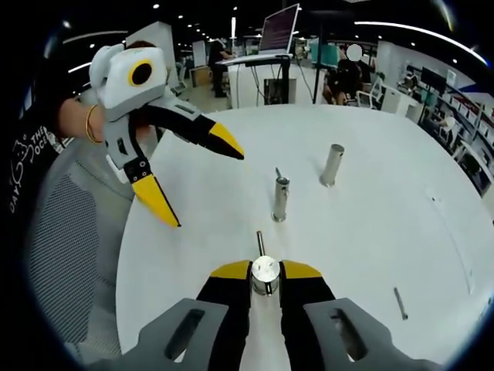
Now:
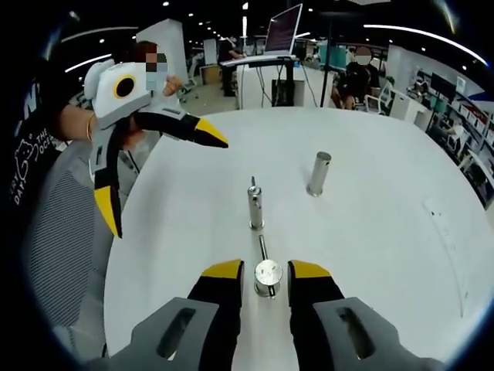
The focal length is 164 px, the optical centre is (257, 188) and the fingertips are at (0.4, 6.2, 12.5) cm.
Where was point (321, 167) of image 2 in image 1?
[335, 159]
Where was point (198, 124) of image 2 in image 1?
[213, 127]
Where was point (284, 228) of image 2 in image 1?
[304, 218]
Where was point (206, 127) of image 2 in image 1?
[220, 131]
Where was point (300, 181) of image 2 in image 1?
[313, 172]
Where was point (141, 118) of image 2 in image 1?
[151, 113]
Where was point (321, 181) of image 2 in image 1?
[334, 172]
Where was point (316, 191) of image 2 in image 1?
[329, 182]
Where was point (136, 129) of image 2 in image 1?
[144, 124]
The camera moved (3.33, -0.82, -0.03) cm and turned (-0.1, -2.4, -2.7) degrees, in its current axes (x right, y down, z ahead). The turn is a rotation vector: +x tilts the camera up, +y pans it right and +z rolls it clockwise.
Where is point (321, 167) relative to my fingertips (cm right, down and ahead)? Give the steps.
Match in image 1: (335, 159)
Lens distortion: too large to triangulate
Estimated depth ~ 19.7 cm
Right of the camera ~ 8.2 cm
Down from the camera ~ -2.6 cm
Offset = (right, down, depth) - fingertips = (8.2, -2.6, 19.7) - (0.4, 6.2, 12.5) = (7.8, -8.8, 7.2) cm
Between the fingers? no
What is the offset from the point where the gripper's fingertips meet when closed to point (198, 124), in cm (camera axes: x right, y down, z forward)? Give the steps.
Match in image 1: (213, 127)
Lens distortion: too large to triangulate
Estimated depth ~ 17.9 cm
Right of the camera ~ -7.2 cm
Down from the camera ~ -7.8 cm
Offset = (right, down, depth) - fingertips = (-7.2, -7.8, 17.9) - (0.4, 6.2, 12.5) = (-7.6, -14.0, 5.4) cm
Between the fingers? no
